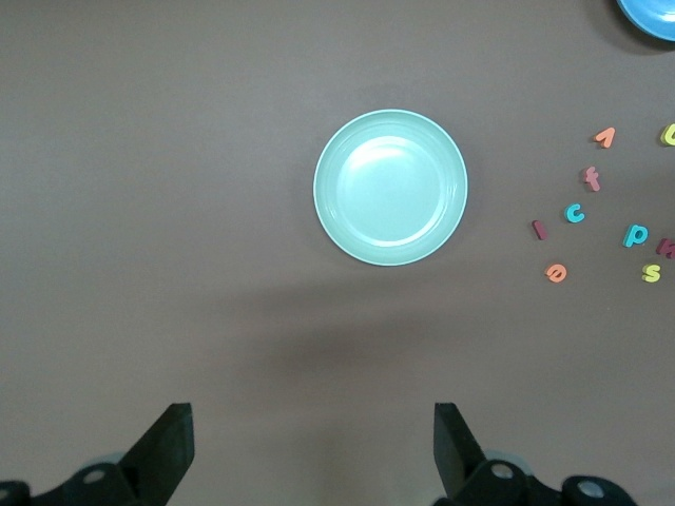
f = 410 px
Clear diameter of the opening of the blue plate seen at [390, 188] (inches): 7.3 in
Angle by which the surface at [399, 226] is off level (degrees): 2 deg
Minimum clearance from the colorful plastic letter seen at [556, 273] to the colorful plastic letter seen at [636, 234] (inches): 3.3 in
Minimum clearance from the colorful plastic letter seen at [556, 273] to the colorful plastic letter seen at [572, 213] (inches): 2.3 in
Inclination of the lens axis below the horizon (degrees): 81 deg
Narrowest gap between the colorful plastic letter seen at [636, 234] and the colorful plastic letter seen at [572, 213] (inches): 2.6 in
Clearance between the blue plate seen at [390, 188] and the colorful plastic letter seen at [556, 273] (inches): 5.9 in
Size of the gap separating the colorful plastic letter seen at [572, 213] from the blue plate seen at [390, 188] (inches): 5.6 in
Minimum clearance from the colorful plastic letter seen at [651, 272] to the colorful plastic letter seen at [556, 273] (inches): 4.2 in
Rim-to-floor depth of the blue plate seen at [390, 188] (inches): 0.8 in
